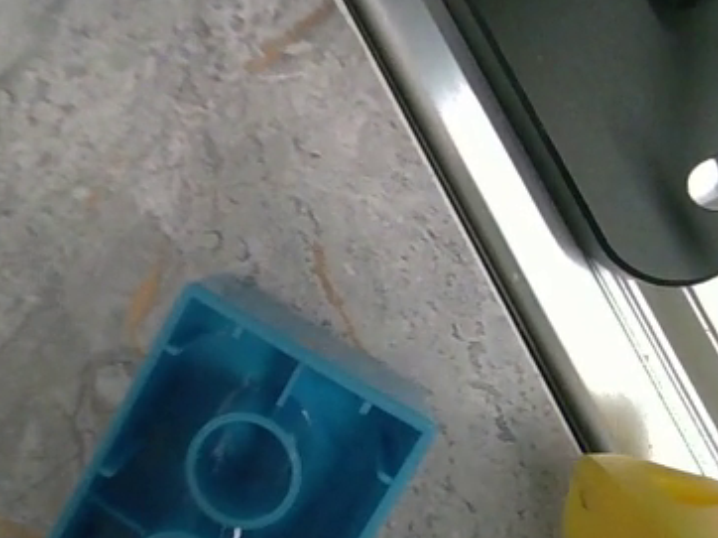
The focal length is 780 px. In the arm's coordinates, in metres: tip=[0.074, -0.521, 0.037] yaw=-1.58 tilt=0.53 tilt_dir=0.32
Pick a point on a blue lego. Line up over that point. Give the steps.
Blue lego: pixel (217, 525)
Going straight down, the gripper lands at: (256, 500)
Error right in the image: about -0.004 m
Error up in the image: about -0.003 m
Image right, in the arm's axes = (cos(yaw), sin(yaw)) = (cos(-1.58), sin(-1.58)) = (-0.009, -1.000)
Image up, in the arm's axes = (-sin(yaw), cos(yaw)) = (1.000, -0.009)
Move = error right * image right + error up * image up = -0.004 * (-0.009, -1.000) + (-0.003) * (1.000, -0.009) = (-0.003, 0.004) m
Goal = tip + move = (0.074, -0.521) + (-0.003, 0.004) = (0.071, -0.517) m
Length of the move = sqrt((-0.003)^2 + 0.004^2) = 0.005 m
Lined up before the move (within 0.02 m)? 0.005 < 0.02, so yes
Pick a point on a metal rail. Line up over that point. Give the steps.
Metal rail: pixel (475, 167)
Going straight down, the gripper lands at: (256, 500)
Error right in the image: about 0.028 m
Error up in the image: about 0.040 m
Image right, in the arm's axes = (cos(yaw), sin(yaw)) = (cos(-1.58), sin(-1.58)) = (-0.009, -1.000)
Image up, in the arm's axes = (-sin(yaw), cos(yaw)) = (1.000, -0.009)
Move = error right * image right + error up * image up = 0.028 * (-0.009, -1.000) + 0.040 * (1.000, -0.009) = (0.040, -0.028) m
Goal = tip + move = (0.074, -0.521) + (0.040, -0.028) = (0.114, -0.549) m
Length of the move = sqrt(0.040^2 + (-0.028)^2) = 0.049 m
Lined up before the move (within 0.02 m)? 0.049 >= 0.02, so no
